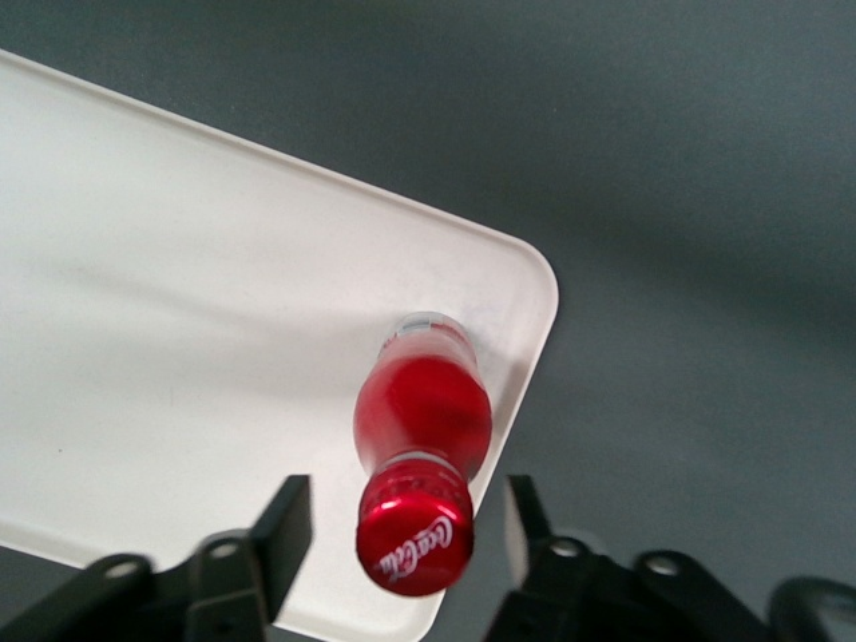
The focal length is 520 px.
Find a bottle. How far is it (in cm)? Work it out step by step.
Location: (423, 404)
Opposite edges: (359, 454), (484, 454)
Span in pixels = 484 - 359 = 125 px
Real span ≈ 4.2 cm
Distance = focal length · real span / span in pixels = 520 · 4.2 / 125 = 17.5 cm
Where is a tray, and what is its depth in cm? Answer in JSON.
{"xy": [206, 286], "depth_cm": 28.8}
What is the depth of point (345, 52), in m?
0.272
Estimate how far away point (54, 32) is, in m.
0.266
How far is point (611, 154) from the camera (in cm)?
28.5
